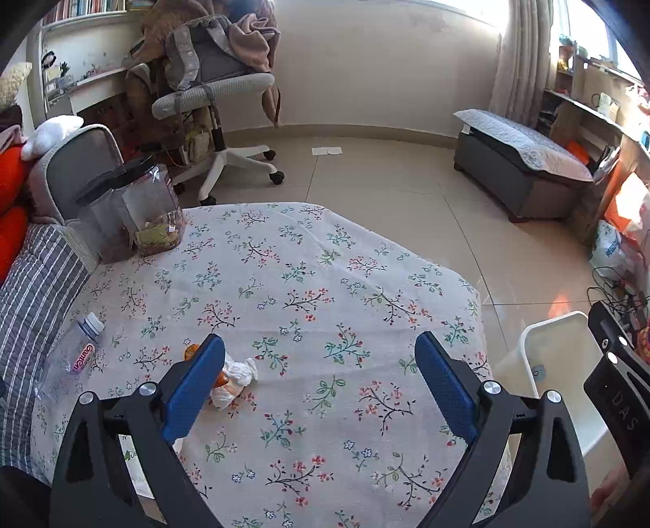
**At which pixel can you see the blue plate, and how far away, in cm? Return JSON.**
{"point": null, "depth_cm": null}

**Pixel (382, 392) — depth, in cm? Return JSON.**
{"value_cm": 21.5}

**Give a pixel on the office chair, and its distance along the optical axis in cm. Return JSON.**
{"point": [211, 106], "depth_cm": 66.3}

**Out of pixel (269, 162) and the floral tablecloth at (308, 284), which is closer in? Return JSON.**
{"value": "floral tablecloth at (308, 284)"}

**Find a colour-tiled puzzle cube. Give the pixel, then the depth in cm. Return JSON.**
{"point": null, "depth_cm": null}

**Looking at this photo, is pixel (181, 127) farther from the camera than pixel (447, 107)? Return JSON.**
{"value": false}

